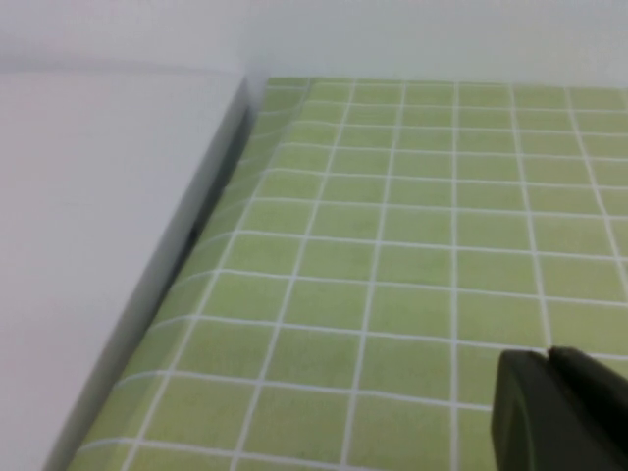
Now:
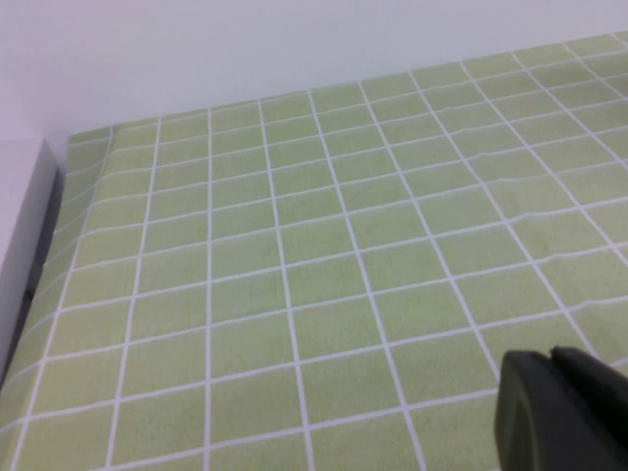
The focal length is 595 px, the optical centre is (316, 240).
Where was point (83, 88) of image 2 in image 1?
[294, 37]
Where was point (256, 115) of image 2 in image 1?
[450, 97]
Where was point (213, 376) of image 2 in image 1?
[369, 329]
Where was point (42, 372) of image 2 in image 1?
[216, 280]
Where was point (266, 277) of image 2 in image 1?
[435, 253]
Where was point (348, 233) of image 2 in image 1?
[528, 232]
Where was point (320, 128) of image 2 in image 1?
[515, 123]
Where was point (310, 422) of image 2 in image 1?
[459, 400]
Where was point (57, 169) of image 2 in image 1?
[247, 107]
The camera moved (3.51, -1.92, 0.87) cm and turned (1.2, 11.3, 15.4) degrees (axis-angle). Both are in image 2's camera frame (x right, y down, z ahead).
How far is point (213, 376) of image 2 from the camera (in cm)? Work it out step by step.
Same point in image 1: (369, 329)
Lens distortion: small
Without the rotation = (369, 329) rotated by (-1.2, -11.3, -15.4) degrees = (276, 340)
Parallax in x = 276 - 213 = 63 px
Pixels from centre = 276 - 316 = -40 px
Depth = (focal length × move right - pixels from centre × move ahead) / parallax = (595 × 3.51 - (-40) × 0.87) / 63 = (2088.45 - (-34.8)) / 63 = 2123.25 / 63 = 33.7 cm
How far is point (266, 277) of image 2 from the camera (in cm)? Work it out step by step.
Same point in image 1: (435, 253)
Lens distortion: small
Without the rotation = (435, 253) rotated by (-1.2, -11.3, -15.4) degrees = (318, 249)
Parallax in x = 318 - 266 = 52 px
Pixels from centre = 318 - 316 = 2 px
Depth = (focal length × move right - pixels from centre × move ahead) / parallax = (595 × 3.51 - 2 × 0.87) / 52 = (2088.45 - 1.74) / 52 = 2086.71 / 52 = 40.1 cm
